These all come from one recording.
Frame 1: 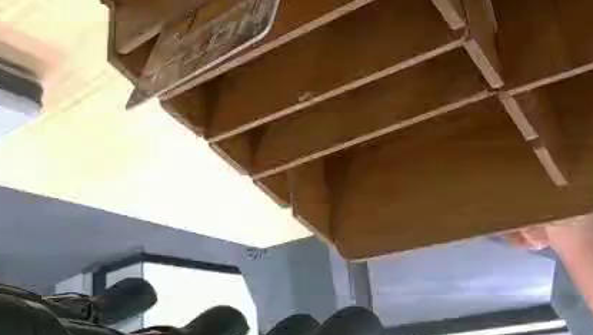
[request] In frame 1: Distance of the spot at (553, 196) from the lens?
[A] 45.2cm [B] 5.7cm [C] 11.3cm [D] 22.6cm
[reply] [D]
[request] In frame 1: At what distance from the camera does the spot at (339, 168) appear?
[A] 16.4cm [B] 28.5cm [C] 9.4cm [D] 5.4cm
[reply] [B]
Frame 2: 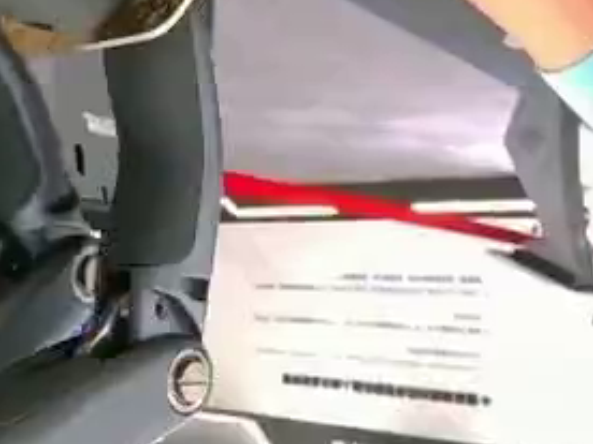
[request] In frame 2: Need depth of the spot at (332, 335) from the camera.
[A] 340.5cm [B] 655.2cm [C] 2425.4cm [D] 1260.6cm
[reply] [B]
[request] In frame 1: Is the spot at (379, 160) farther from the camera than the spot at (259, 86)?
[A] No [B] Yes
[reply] [B]
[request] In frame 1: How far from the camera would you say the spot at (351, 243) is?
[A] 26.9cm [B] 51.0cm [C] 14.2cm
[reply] [A]
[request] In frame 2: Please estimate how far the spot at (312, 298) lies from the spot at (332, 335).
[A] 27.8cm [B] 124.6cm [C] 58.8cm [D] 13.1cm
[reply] [A]
